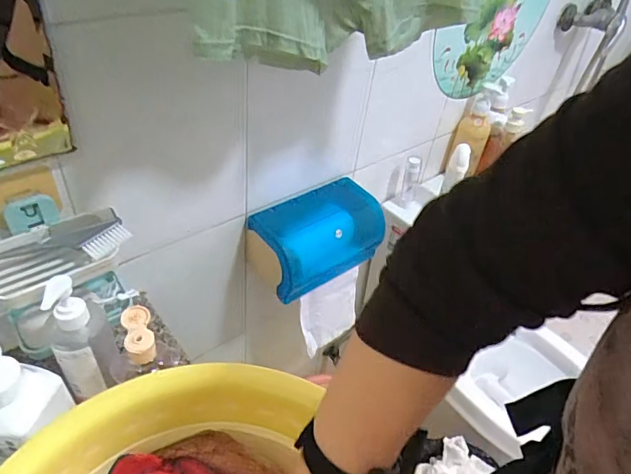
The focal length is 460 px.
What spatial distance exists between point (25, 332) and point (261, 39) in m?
0.43

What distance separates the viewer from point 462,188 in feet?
0.95

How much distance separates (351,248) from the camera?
830 millimetres

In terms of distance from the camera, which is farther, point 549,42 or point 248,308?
point 549,42

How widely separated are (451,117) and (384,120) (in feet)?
0.65

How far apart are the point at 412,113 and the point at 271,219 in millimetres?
430

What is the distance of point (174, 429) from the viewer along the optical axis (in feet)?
1.53

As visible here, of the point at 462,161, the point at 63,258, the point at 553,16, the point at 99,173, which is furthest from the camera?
the point at 553,16

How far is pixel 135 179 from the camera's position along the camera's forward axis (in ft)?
2.15

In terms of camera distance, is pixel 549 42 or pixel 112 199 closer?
pixel 112 199

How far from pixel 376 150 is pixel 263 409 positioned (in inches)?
29.90

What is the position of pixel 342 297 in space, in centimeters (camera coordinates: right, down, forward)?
(5.5, 12.6, 95.3)

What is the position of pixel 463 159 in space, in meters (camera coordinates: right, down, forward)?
(0.301, -0.156, 0.929)

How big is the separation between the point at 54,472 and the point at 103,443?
42 mm

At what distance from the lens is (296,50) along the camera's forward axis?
0.45m

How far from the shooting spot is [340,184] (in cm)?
86.2

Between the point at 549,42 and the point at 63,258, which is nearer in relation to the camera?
the point at 63,258

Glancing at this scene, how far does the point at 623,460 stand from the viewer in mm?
181

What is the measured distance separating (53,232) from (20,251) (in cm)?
3.8

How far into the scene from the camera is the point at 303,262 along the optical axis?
0.77 m

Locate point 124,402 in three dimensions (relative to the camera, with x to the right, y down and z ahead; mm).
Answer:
(-176, 152, 421)

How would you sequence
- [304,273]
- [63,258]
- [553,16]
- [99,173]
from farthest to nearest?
1. [553,16]
2. [304,273]
3. [99,173]
4. [63,258]

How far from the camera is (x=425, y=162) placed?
1091mm
